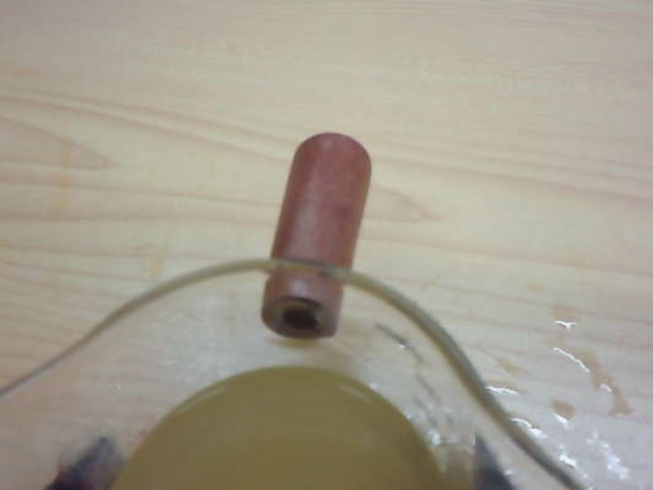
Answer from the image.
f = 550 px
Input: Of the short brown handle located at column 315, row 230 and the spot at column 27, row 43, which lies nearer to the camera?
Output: The short brown handle located at column 315, row 230 is nearer the lens.
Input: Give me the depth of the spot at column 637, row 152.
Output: I'd say 19.3 cm.
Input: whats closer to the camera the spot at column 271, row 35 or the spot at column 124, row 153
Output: I'd say the spot at column 124, row 153.
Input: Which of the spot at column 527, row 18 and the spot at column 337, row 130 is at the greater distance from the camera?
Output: That would be the spot at column 527, row 18.
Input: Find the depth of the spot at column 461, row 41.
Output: About 25.3 cm from the camera.
